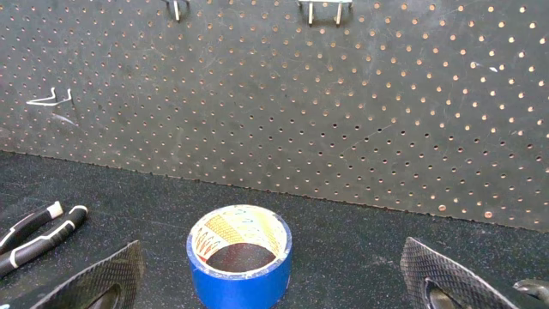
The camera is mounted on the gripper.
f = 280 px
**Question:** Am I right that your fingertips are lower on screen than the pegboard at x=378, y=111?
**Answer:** yes

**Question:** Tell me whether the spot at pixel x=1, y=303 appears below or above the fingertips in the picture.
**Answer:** below

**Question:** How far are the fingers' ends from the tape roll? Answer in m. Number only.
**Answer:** 0.207

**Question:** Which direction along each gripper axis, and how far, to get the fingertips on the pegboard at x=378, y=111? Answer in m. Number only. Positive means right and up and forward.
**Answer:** [0.114, -0.030, 0.230]

